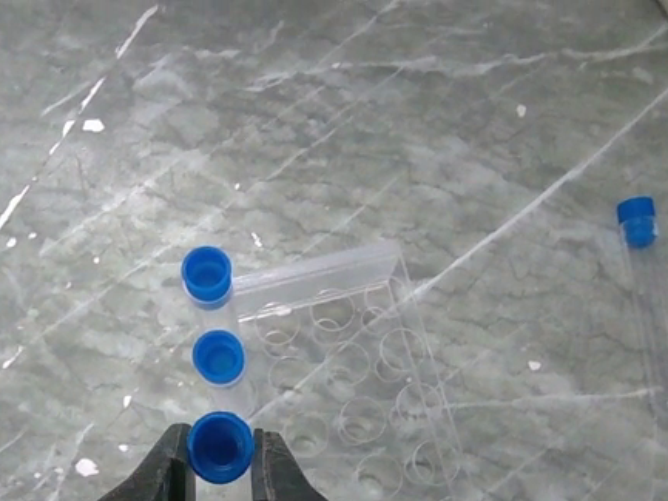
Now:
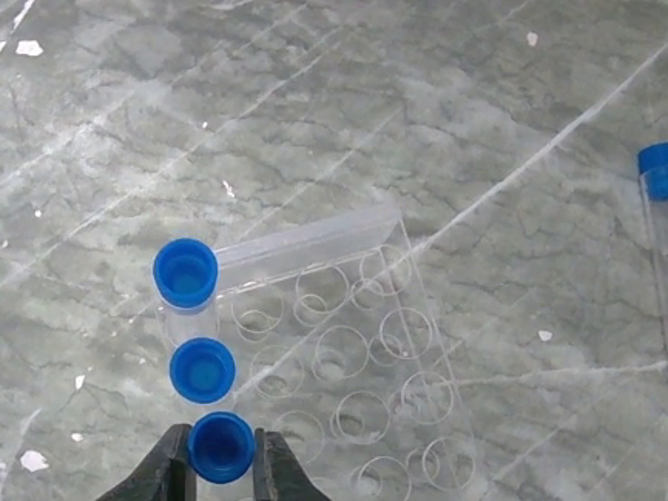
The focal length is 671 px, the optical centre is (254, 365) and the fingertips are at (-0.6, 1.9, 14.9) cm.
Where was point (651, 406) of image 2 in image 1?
[633, 429]
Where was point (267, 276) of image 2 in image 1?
[286, 302]
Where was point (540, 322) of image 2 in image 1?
[530, 354]
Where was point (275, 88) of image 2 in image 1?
[297, 155]
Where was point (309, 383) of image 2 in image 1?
[323, 403]
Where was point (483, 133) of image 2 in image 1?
[478, 190]
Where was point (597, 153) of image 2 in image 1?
[580, 207]
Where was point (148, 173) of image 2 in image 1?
[189, 226]
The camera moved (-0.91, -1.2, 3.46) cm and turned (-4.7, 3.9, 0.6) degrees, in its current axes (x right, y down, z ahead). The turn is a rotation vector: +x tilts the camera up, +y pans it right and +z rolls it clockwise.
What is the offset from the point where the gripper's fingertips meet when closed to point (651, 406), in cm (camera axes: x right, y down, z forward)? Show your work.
Same point in image 1: (633, 429)
Lens distortion: small
Without the rotation = (633, 429) rotated by (4.7, -3.9, -0.6) degrees = (574, 369)
Shift in x = 574 - 651 = -77 px
Pixels from centre = 574 - 254 = 320 px
Depth = (focal length · move right - pixels from centre · move ahead) / shift = (671 · (-0.91) - 320 · 3.46) / (-77) = (-610.61 - 1107.2) / (-77) = -1717.81 / (-77) = 22.3 cm
Right of the camera = (x - centre x) · depth / focal length = (651 - 254) · 22.3 / 671 = 13.2 cm
Down from the camera = (y - centre y) · depth / focal length = (406 - 365) · 22.3 / 671 = 1.4 cm
From the fingertips = (right, down, depth) - fingertips = (13.2, 1.4, 22.3) - (-0.6, 1.9, 14.9) = (13.8, -0.5, 7.4) cm
Between the fingers? no
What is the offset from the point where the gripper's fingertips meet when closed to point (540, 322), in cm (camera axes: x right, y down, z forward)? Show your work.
Same point in image 1: (530, 354)
Lens distortion: small
Without the rotation = (530, 354) rotated by (4.7, -3.9, -0.6) degrees = (479, 297)
Shift in x = 479 - 540 = -61 px
Pixels from centre = 479 - 254 = 225 px
Depth = (focal length · move right - pixels from centre · move ahead) / shift = (671 · (-0.91) - 225 · 3.46) / (-61) = (-610.61 - 778.5) / (-61) = -1389.11 / (-61) = 22.8 cm
Right of the camera = (x - centre x) · depth / focal length = (540 - 254) · 22.8 / 671 = 9.7 cm
Down from the camera = (y - centre y) · depth / focal length = (322 - 365) · 22.8 / 671 = -1.5 cm
From the fingertips = (right, down, depth) - fingertips = (9.7, -1.5, 22.8) - (-0.6, 1.9, 14.9) = (10.3, -3.4, 7.9) cm
Between the fingers? no
